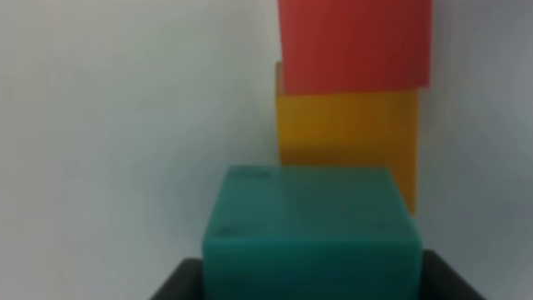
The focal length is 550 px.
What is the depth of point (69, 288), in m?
0.10
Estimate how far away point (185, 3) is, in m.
0.18
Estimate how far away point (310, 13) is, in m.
0.14
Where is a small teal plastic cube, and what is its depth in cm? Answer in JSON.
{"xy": [313, 248], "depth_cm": 12.2}
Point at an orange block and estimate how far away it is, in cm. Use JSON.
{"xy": [343, 129], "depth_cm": 15.8}
